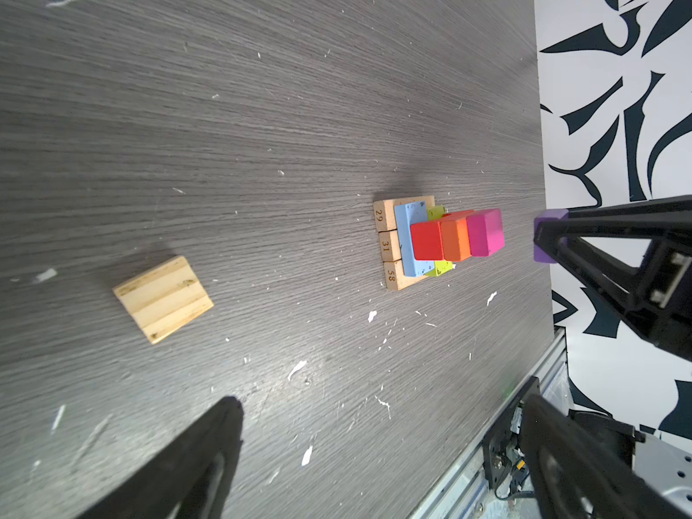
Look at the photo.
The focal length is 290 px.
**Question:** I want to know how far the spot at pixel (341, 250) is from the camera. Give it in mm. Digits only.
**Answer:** 234

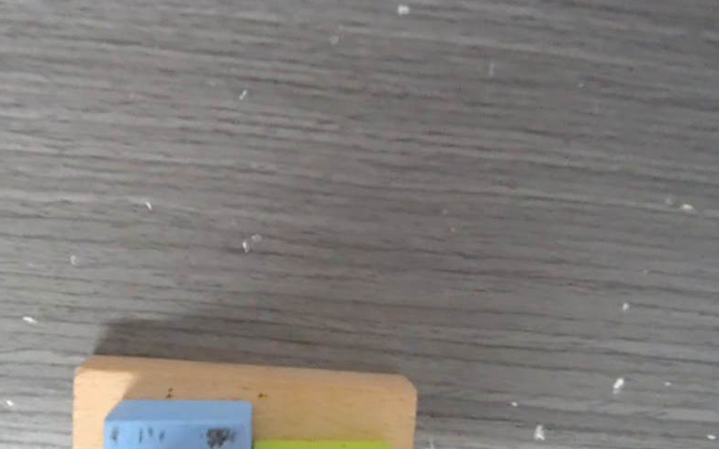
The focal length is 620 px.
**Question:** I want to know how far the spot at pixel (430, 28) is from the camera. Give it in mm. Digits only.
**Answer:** 149

